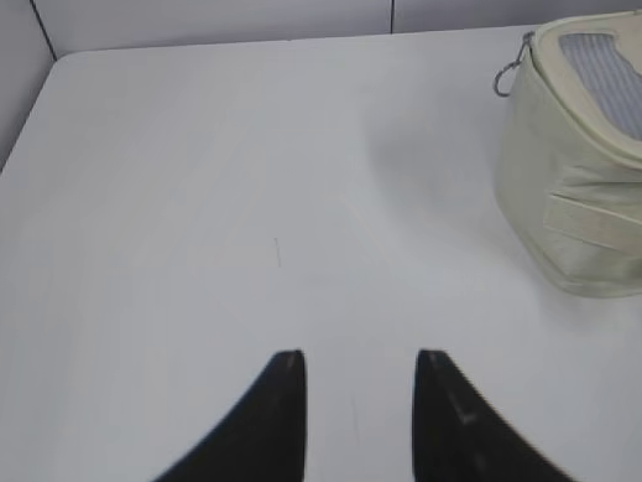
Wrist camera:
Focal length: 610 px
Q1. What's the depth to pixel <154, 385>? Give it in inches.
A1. About 16.6 inches

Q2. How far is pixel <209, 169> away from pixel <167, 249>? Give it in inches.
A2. About 3.8 inches

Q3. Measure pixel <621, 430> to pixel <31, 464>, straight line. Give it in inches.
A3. About 14.5 inches

